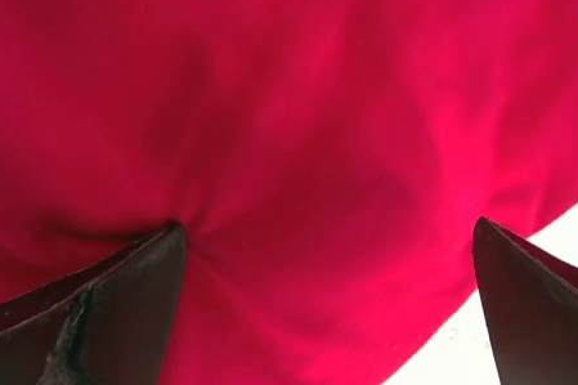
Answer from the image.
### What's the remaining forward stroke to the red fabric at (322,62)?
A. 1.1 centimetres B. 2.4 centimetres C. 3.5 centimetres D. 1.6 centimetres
C

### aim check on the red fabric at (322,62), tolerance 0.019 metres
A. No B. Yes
A

